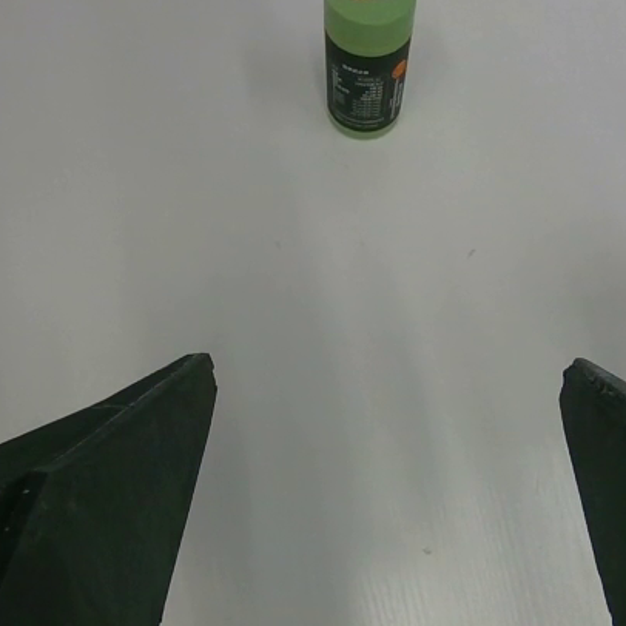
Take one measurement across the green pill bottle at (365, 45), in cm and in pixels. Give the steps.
True size ≈ 4.6 cm
Edge pixels: (326, 45), (409, 45)
Size in pixels = 409 - 326 = 83 px
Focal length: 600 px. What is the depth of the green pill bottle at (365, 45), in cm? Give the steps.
Distance = focal length × true size / size in pixels = 600 × 4.6 / 83 = 33.3 cm
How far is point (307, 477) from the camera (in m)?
0.332
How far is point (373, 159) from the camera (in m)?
0.398
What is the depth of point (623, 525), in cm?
10.9
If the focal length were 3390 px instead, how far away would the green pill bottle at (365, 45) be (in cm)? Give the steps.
Distance = focal length × true size / size in pixels = 3390 × 4.6 / 83 = 187.9 cm
